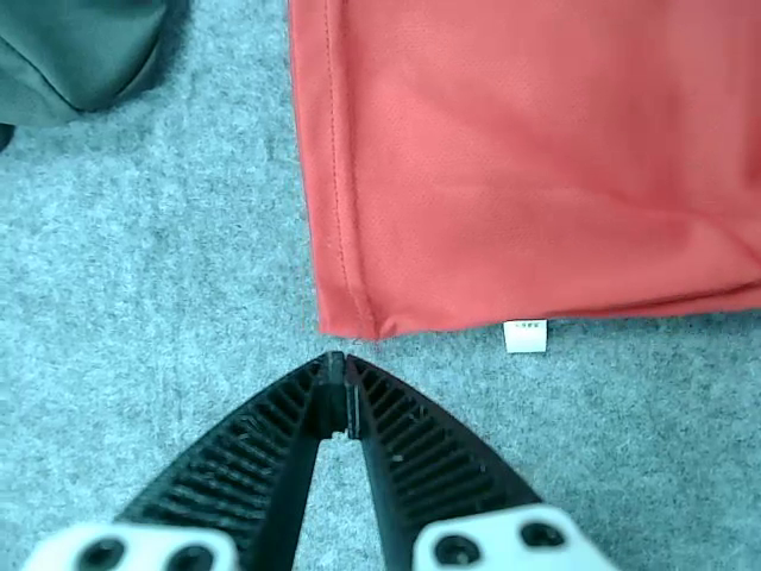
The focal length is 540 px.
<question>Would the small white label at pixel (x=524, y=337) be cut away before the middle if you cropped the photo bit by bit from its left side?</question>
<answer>no</answer>
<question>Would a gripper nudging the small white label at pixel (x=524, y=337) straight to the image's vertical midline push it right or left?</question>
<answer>left</answer>
